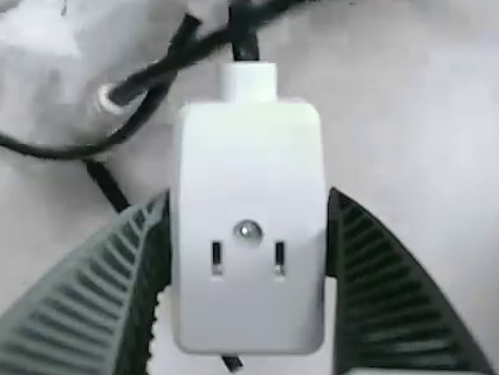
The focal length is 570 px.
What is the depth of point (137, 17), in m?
0.197
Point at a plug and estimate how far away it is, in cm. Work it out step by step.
Location: (248, 184)
Endpoints: (246, 352), (250, 63)
Span in the image = √((250 - 246)² + (352 - 63)²) = 289 px
True span ≈ 5.7 cm
Depth = focal length × true span / span in the image = 570 × 5.7 / 289 = 11.2 cm
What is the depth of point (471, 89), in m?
0.194
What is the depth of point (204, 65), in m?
0.200
